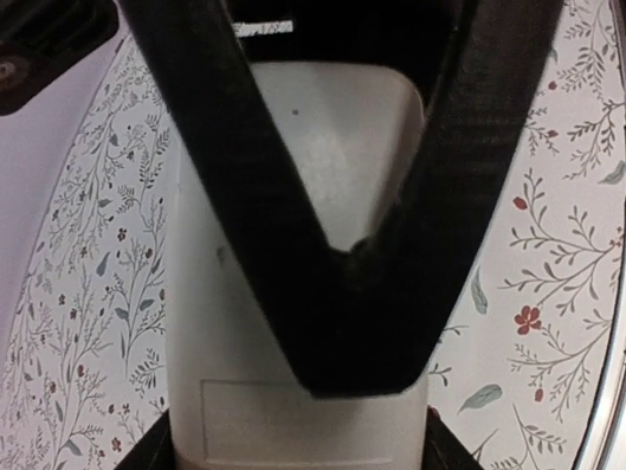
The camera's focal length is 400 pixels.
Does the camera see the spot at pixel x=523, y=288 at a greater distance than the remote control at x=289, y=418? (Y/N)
Y

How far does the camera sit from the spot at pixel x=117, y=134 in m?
0.499 m

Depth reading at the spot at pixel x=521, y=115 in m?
0.038 m

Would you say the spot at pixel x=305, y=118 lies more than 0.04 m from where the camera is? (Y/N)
Y

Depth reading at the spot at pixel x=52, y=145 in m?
0.562 m

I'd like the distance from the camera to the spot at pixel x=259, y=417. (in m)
0.072 m

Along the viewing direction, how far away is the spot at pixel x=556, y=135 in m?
0.253 m

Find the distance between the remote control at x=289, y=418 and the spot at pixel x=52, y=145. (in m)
0.675 m

